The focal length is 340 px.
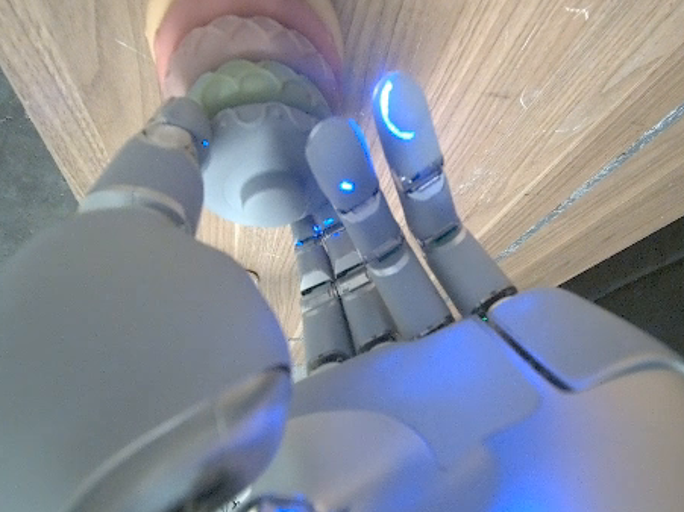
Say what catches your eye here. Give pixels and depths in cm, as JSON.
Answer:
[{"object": "grey top disc", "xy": [254, 153], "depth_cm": 12.5}]

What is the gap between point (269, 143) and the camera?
124 mm

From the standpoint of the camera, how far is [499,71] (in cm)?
21.5

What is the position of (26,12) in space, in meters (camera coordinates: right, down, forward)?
(-0.136, -0.097, 0.164)

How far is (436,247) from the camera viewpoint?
0.357 feet

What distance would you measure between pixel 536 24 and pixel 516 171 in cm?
13.8

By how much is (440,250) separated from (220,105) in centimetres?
9.0

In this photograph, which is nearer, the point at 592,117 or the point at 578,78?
the point at 578,78

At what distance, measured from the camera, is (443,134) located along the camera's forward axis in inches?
10.08

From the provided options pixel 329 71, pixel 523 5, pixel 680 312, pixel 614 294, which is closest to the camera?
pixel 329 71

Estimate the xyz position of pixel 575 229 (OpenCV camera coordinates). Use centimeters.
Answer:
(31.7, -3.3, 43.2)

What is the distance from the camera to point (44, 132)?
8.42 inches

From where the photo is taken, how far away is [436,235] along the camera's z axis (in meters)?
0.110

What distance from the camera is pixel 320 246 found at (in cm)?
14.7

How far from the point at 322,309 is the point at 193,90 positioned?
0.285 feet

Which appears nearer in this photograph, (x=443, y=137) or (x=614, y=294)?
(x=443, y=137)

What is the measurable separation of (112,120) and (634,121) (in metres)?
0.390

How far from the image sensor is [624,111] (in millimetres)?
260
